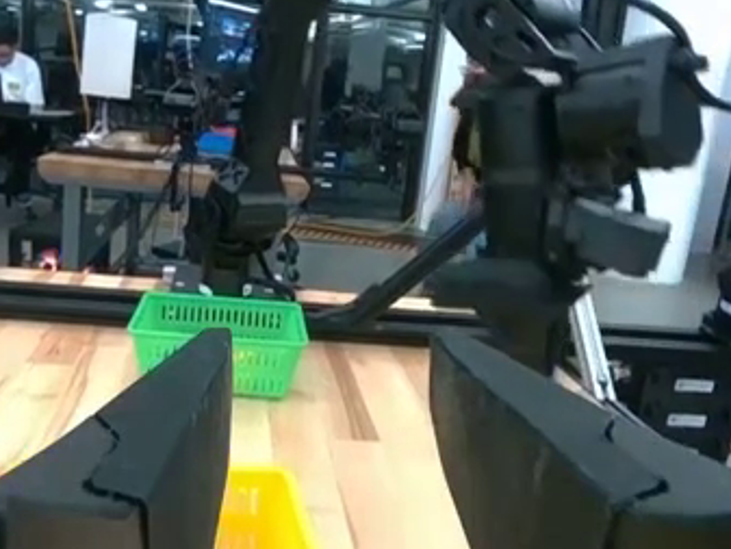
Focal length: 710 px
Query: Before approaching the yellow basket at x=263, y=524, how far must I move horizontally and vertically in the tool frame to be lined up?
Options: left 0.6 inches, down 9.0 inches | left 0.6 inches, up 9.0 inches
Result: left 0.6 inches, down 9.0 inches
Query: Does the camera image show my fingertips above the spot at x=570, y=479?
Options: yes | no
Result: yes
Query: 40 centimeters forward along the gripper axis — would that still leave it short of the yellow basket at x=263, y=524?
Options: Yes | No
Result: No
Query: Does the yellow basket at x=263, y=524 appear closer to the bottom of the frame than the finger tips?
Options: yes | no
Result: yes
